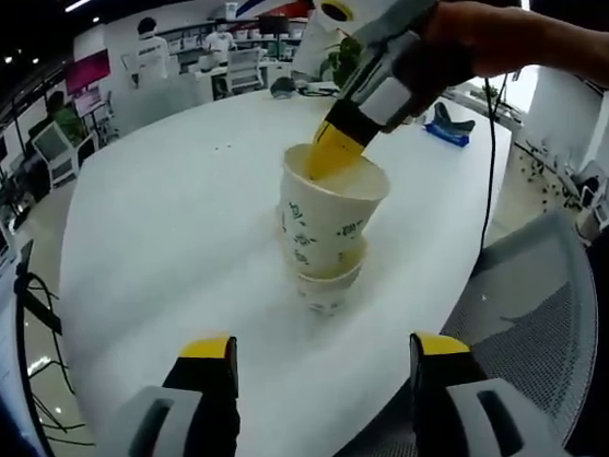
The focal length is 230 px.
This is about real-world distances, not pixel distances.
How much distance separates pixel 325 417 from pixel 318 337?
0.092 metres

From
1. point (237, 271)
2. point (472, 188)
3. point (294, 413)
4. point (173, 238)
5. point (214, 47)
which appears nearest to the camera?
point (294, 413)

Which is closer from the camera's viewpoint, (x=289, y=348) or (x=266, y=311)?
(x=289, y=348)

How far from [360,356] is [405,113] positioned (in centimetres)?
23.4

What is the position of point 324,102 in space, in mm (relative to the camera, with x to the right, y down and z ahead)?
(76, -541, 885)

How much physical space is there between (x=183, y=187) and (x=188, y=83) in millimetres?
779

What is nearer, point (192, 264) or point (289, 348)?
point (289, 348)

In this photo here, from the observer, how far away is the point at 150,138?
2.202ft

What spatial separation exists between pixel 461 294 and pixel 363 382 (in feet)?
0.655

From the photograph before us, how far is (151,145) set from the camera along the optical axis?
0.613m

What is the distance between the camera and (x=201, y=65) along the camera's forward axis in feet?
11.123

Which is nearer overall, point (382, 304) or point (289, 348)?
point (289, 348)

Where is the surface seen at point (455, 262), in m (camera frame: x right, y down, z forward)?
(0.235, 0.054, 0.303)

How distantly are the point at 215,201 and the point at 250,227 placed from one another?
0.103 metres

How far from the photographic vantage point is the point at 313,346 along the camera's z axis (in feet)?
0.754

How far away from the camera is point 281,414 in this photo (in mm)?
175

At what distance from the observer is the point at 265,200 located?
40.0cm

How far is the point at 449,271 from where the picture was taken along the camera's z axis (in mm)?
294

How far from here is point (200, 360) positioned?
0.080 metres

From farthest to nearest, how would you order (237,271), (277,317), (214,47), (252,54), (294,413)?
1. (214,47)
2. (252,54)
3. (237,271)
4. (277,317)
5. (294,413)

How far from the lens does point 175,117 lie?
32.19 inches

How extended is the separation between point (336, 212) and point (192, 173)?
0.448 meters

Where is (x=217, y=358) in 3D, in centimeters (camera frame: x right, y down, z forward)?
(-3.9, 5.6, 8.4)
